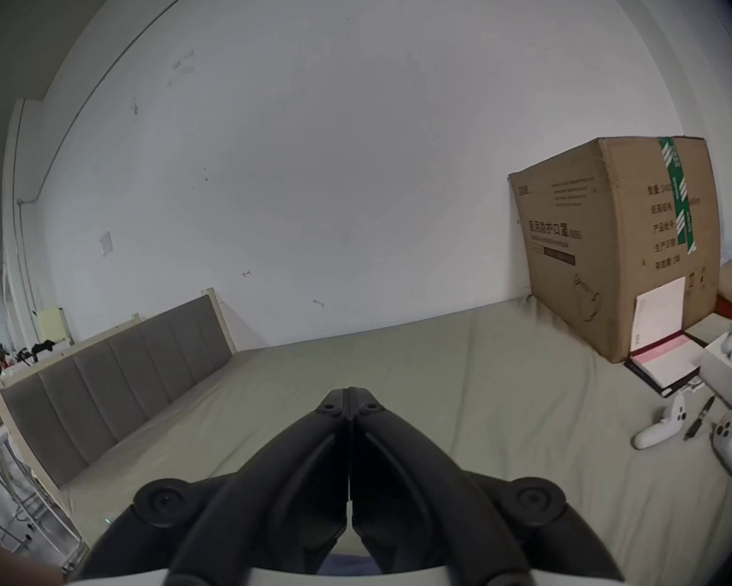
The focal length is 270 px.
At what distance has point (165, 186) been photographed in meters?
1.17

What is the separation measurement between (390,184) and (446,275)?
43.2 cm

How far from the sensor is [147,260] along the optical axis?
133.3cm

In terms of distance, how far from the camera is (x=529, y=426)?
0.40m

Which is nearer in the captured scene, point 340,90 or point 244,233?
point 340,90

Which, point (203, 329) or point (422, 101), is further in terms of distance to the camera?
point (203, 329)

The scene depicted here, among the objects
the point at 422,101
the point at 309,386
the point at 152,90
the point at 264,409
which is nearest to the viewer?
the point at 264,409

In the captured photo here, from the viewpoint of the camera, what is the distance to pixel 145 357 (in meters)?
0.79

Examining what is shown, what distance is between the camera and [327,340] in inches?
45.82

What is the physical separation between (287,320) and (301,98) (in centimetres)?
104.3

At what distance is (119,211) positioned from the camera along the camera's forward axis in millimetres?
1290

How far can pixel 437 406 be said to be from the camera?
0.55m

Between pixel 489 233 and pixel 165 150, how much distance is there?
178.6 cm

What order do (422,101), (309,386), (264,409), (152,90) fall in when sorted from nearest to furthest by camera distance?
(264,409) → (309,386) → (422,101) → (152,90)

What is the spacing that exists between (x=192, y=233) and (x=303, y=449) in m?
1.52

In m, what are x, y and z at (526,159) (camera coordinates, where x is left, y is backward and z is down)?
(-0.666, -0.868, -0.528)

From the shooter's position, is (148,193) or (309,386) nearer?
(309,386)

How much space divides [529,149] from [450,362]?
89.6 centimetres

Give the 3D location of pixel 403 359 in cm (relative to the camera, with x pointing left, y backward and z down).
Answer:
(-11.9, -81.4, 20.9)

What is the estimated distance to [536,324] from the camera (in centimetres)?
74.8

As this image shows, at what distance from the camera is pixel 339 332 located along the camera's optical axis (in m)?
1.21

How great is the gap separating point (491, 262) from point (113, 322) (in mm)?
2806

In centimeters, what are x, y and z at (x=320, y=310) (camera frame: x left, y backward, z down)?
(20.8, -119.4, 7.8)
